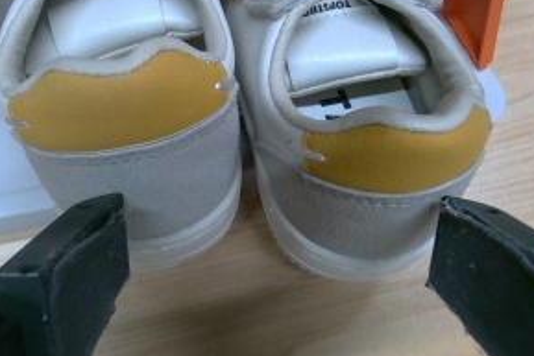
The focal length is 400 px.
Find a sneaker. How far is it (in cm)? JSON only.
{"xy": [113, 59], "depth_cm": 7.0}
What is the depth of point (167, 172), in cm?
8.6
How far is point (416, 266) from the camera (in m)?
0.151
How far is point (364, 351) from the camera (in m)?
0.136
